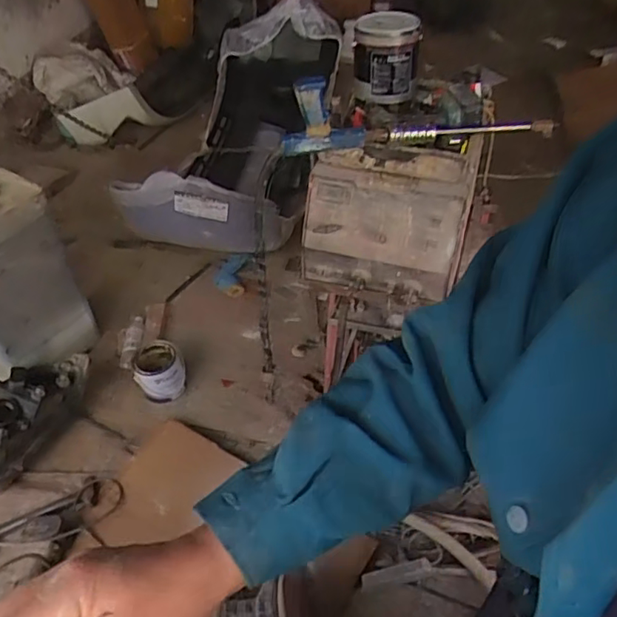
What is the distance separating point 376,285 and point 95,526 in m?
1.01

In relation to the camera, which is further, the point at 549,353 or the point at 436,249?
the point at 436,249

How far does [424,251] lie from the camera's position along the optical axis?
1.28 m

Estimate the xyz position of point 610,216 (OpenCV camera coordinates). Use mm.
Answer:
(154, -47, 299)

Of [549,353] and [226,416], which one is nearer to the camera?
[549,353]

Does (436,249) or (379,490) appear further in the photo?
(436,249)

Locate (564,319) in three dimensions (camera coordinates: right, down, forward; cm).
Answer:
(13.1, 0.6, 30.0)

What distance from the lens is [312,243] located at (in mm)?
1344

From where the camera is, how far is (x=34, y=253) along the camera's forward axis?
1.81m

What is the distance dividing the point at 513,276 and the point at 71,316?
1.90 meters

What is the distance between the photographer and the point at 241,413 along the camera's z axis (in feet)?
6.13

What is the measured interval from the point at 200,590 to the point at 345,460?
0.13 metres

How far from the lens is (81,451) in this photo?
1.80 m

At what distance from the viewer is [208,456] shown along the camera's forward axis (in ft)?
5.57

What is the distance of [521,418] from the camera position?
12.85 inches

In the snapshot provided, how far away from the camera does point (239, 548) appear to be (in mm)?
391

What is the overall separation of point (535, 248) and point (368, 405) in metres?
0.16

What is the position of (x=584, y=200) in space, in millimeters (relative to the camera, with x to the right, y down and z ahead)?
(154, -60, 327)

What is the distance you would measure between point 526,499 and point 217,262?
7.211 ft

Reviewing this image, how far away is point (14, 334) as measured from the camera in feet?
6.06

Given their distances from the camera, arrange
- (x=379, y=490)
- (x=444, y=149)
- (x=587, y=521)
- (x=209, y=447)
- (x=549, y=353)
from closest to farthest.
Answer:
(x=587, y=521), (x=549, y=353), (x=379, y=490), (x=444, y=149), (x=209, y=447)

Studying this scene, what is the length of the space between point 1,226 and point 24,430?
1.958 ft

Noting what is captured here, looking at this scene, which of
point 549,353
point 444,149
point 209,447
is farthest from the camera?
point 209,447
